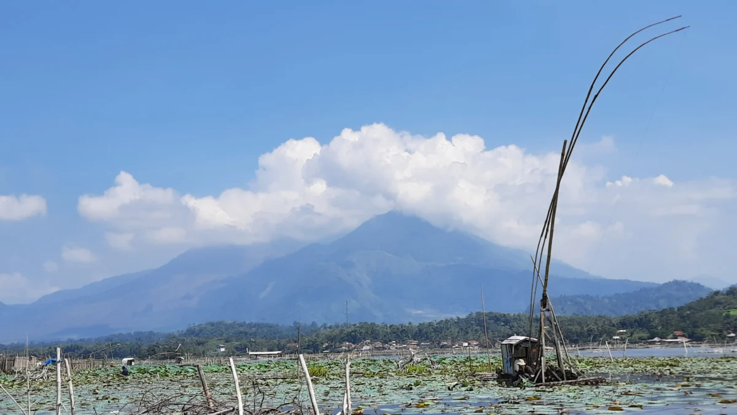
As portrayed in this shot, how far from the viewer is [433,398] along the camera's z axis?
16984 millimetres

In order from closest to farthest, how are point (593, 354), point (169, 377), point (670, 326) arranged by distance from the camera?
1. point (169, 377)
2. point (593, 354)
3. point (670, 326)

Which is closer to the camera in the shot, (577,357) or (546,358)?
(546,358)

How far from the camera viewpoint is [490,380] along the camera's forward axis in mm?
21781

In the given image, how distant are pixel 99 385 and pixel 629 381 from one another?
20077 mm

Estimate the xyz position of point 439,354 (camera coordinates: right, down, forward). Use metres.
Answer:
(7.35, 15.22, 72.56)

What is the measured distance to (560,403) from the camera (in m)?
13.8

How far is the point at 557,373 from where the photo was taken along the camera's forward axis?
18.0 m

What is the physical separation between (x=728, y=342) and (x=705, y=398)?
190ft

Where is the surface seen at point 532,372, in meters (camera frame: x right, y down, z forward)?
(4.31, 4.32, 18.38)

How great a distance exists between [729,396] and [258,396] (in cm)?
1161

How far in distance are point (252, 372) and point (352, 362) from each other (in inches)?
395

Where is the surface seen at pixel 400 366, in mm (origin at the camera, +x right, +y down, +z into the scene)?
(1521, 7619, 33656)

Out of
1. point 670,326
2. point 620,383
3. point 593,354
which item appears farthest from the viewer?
point 670,326

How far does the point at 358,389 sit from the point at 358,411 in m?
6.97

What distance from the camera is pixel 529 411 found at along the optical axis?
12609mm

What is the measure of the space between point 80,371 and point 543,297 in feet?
102

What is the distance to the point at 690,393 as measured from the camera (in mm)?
15289

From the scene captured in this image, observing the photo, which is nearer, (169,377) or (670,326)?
(169,377)

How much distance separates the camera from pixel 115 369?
133 feet

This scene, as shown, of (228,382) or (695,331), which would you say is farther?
(695,331)

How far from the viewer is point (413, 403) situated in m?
15.8

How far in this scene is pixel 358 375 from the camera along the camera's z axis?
96.8 feet
